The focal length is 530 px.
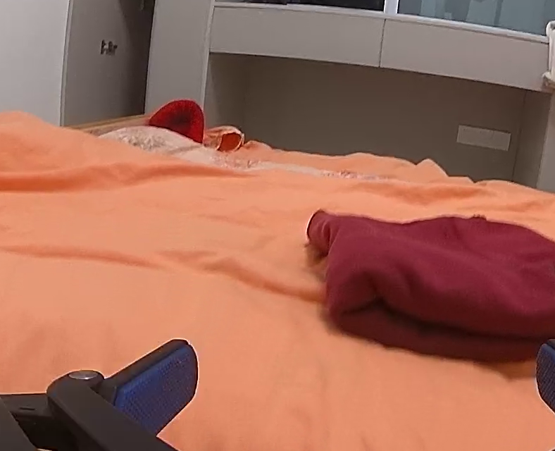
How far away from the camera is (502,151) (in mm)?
2291

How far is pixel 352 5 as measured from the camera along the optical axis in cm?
251.2

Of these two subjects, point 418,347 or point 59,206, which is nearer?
point 418,347

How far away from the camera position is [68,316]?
0.29 m

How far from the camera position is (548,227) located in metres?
0.65

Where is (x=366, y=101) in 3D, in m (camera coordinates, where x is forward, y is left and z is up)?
(2.411, -0.409, 0.585)

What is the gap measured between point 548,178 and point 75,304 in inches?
73.71

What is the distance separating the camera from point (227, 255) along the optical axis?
44.1 cm

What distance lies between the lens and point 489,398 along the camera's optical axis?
278 millimetres

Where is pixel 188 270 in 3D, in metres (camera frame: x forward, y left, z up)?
(0.410, 0.070, -0.035)

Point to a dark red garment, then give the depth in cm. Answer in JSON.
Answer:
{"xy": [459, 287], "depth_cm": 32.9}

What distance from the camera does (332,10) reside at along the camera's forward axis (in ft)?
6.08

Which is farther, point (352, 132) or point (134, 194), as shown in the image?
point (352, 132)

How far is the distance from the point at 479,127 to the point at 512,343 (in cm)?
218.1

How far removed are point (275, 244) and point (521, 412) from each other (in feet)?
1.05

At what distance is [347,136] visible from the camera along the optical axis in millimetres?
2480

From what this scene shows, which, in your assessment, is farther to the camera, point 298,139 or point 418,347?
point 298,139

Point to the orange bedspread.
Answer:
[44,253]

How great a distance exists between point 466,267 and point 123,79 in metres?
2.26
